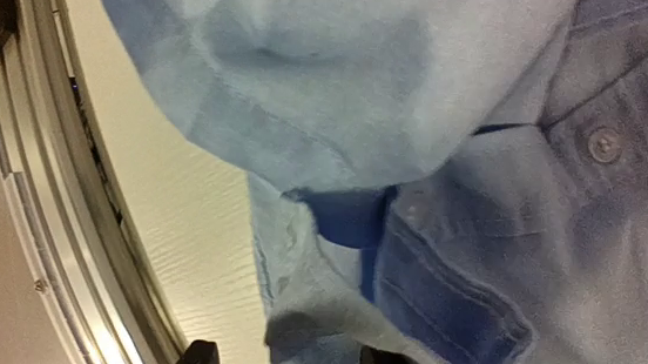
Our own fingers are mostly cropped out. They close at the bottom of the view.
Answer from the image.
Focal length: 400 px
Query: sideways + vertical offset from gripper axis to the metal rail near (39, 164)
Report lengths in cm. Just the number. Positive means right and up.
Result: (-16.5, -2.4)
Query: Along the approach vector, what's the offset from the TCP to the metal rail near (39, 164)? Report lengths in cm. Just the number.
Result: 15.0
